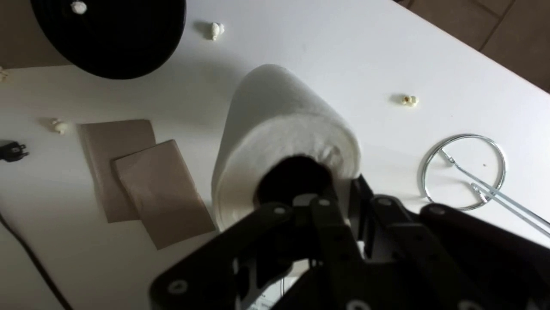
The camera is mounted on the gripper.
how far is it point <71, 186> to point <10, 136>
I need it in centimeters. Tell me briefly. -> Around 11.2 cm, point to point.
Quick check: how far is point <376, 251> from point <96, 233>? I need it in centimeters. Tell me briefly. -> The distance is about 53.8 cm.
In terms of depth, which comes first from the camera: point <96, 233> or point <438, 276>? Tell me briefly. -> Point <438, 276>, by the look of it.
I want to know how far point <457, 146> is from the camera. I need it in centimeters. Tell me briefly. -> It's roughly 46.7 cm from the lens.
